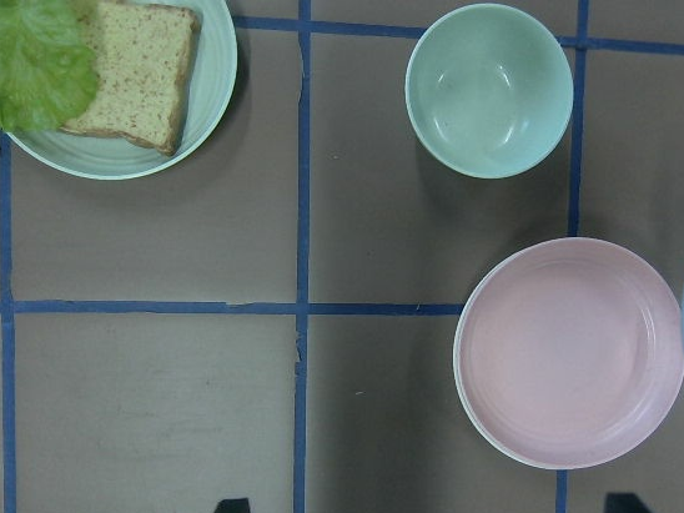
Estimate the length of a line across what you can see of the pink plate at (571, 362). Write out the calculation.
Actual size ≈ 20.2 cm
Edge pixels: (556, 240), (580, 467)
Size in pixels = sqrt((580 - 556)^2 + (467 - 240)^2) = 228 px
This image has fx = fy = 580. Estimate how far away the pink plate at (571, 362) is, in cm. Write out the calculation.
Distance from the camera = focal length * actual size / size in pixels = 580 * 20.2 / 228 = 51.4 cm
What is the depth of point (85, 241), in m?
0.49
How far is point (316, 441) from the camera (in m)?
0.52
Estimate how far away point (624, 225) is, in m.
0.53
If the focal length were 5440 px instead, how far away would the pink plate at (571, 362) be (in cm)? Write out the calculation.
Distance from the camera = focal length * actual size / size in pixels = 5440 * 20.2 / 228 = 482.0 cm
